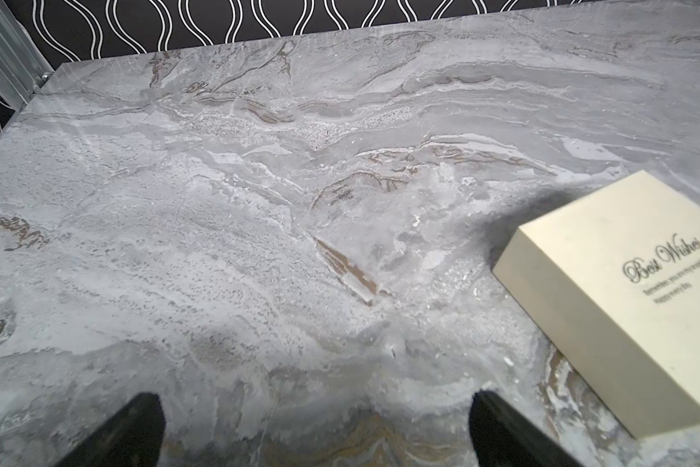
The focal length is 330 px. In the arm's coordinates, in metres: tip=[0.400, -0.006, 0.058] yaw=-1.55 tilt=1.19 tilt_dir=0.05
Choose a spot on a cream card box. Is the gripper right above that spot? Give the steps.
Cream card box: pixel (650, 290)
Spot straight below the gripper: (325, 445)
Offset right in the picture ≈ 0.130 m
Offset up in the picture ≈ 0.042 m
Picture right, in the arm's axes = (cos(yaw), sin(yaw)) = (cos(-1.55), sin(-1.55)) = (0.021, -1.000)
Picture up, in the arm's axes = (-sin(yaw), cos(yaw)) = (1.000, 0.021)
Move = offset right · picture right + offset up · picture up = 0.130 · (0.021, -1.000) + 0.042 · (1.000, 0.021) = (0.045, -0.129) m
Target = tip + move = (0.400, -0.006) + (0.045, -0.129) = (0.445, -0.135) m
Distance to move = √(0.045² + (-0.129)²) = 0.137 m
Lined up (within 0.02 m)? 0.137 ≥ 0.02, so no
